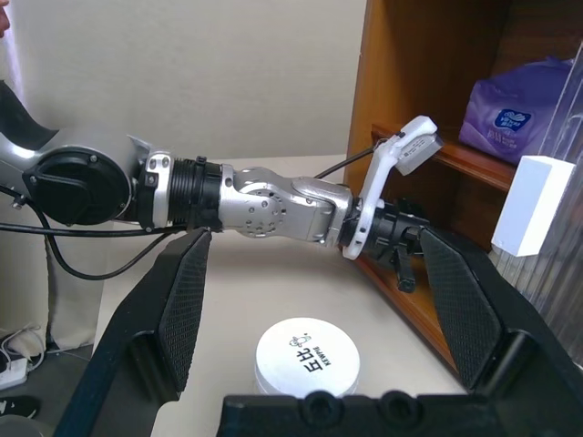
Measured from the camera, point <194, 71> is 0.864 m away.
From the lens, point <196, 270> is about 0.096 m away.
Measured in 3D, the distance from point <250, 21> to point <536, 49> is 0.675 m.
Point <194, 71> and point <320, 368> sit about 0.844 m from each other.
